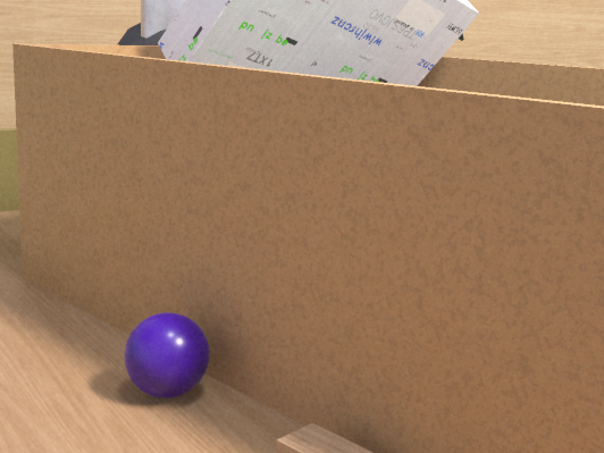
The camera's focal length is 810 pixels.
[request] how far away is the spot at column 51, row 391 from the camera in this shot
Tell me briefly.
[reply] 55.3cm, roughly.
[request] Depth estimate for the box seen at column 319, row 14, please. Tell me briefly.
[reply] It's 75.0cm away.
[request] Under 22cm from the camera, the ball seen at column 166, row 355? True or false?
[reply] false
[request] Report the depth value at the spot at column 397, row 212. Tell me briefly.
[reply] It's 44.1cm away.
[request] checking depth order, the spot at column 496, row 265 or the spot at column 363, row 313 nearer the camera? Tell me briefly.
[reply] Pretty sure it's the spot at column 496, row 265.
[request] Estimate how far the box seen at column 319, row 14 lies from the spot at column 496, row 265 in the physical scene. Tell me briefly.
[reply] Estimated: 41.7cm.
